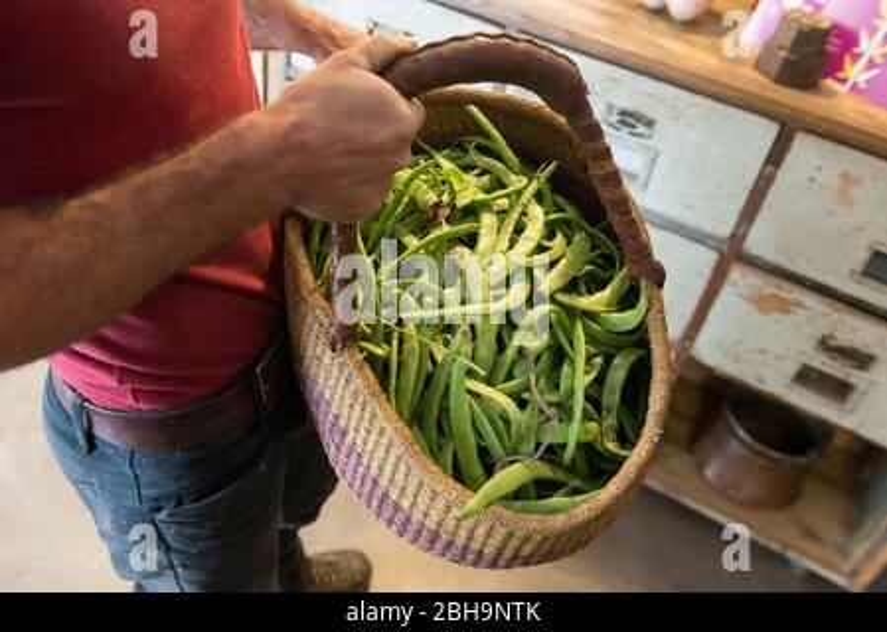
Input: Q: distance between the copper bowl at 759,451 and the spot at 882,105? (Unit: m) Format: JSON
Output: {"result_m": 0.62}
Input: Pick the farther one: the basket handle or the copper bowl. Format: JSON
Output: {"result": "copper bowl"}
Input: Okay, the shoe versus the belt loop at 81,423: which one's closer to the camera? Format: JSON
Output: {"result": "belt loop"}
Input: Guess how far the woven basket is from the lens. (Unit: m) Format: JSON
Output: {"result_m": 1.06}
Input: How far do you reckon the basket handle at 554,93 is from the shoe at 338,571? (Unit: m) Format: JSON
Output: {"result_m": 1.01}
